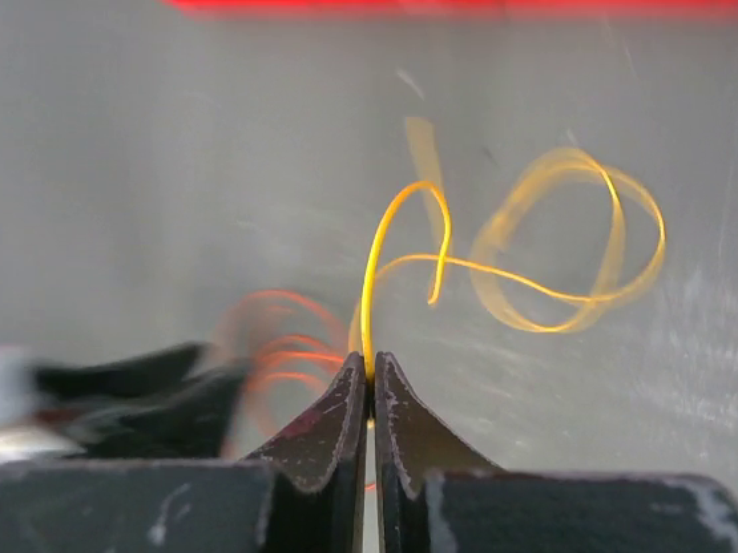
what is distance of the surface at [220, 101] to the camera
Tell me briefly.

Relative to the camera, the surface at [220, 101] sits at a depth of 0.405 m.

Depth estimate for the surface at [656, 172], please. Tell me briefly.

The surface at [656, 172] sits 0.293 m from the camera.

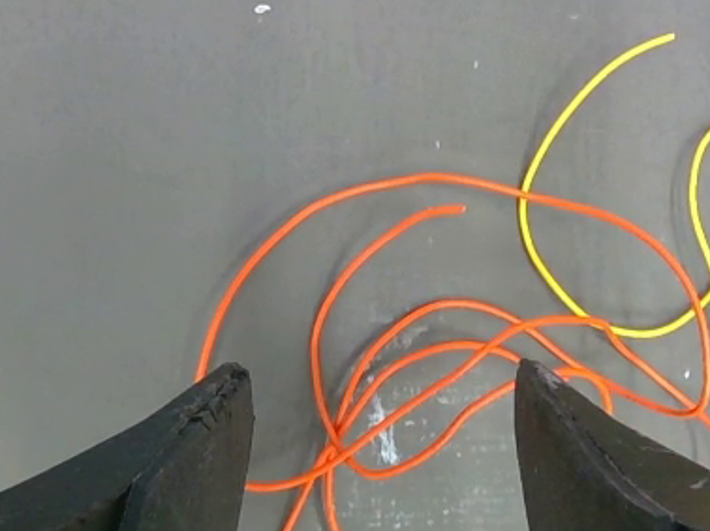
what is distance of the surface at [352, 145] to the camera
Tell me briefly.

Relative to the camera, the surface at [352, 145] sits at a depth of 0.202 m.

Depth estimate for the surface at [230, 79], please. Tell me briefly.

The surface at [230, 79] sits 0.194 m from the camera.

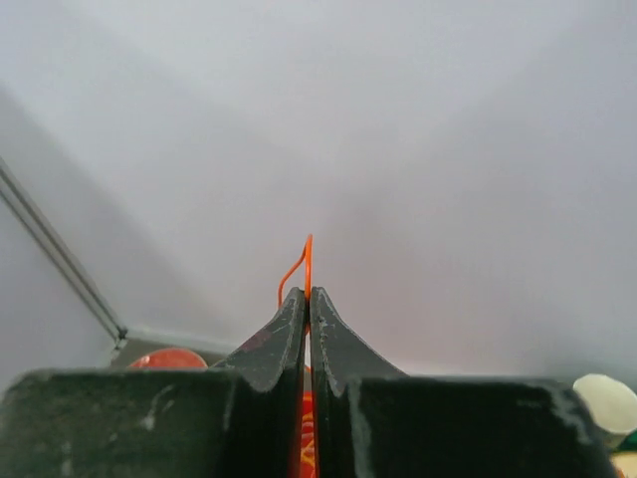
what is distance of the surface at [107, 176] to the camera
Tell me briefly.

Relative to the camera, the surface at [107, 176] sits at a depth of 0.636 m.

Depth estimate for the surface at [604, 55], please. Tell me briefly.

The surface at [604, 55] sits 0.358 m from the camera.

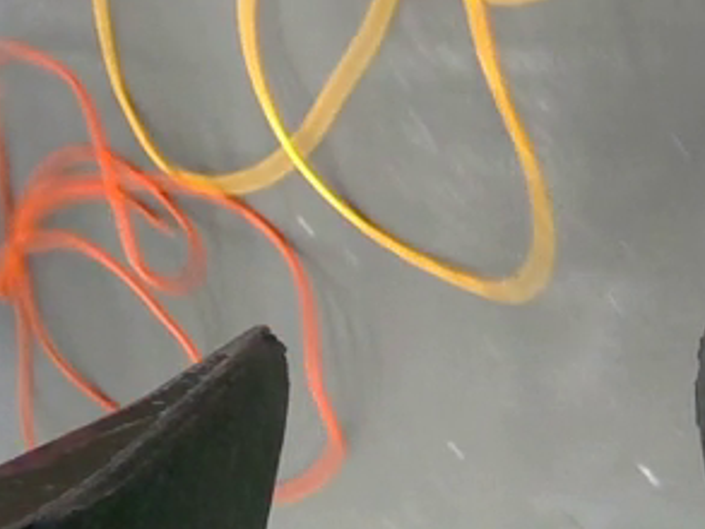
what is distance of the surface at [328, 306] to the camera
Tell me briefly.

Relative to the camera, the surface at [328, 306] sits at a depth of 0.268 m.

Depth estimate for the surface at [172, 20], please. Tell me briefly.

The surface at [172, 20] sits 0.267 m from the camera.

